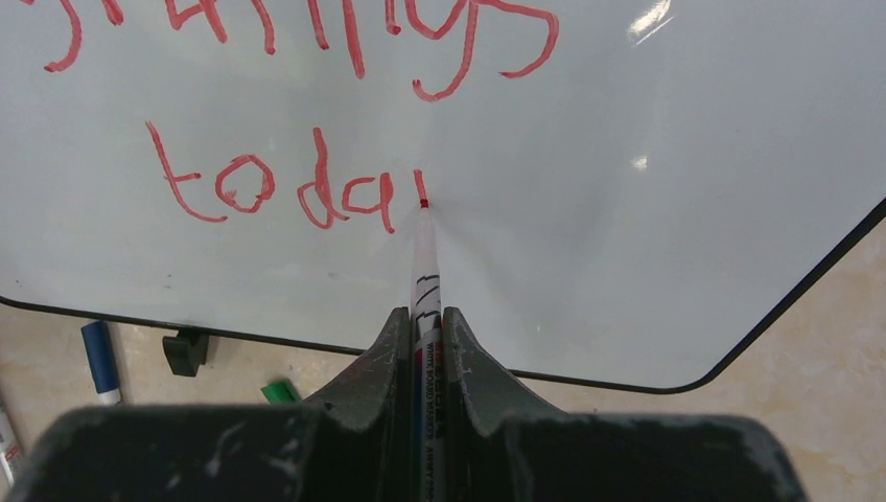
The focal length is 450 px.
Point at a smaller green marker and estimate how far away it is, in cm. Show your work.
Pixel: (278, 391)
Endpoints: (262, 392), (296, 390)
Span in pixels = sqrt((296 - 262)**2 + (392 - 390)**2) = 34 px
Actual span ~ 2.0 cm
Distance from the camera = focal length * actual span / span in pixels = 450 * 2.0 / 34 = 26.5 cm
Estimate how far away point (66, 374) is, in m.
0.271
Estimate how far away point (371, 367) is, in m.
0.090
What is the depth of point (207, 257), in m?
0.217
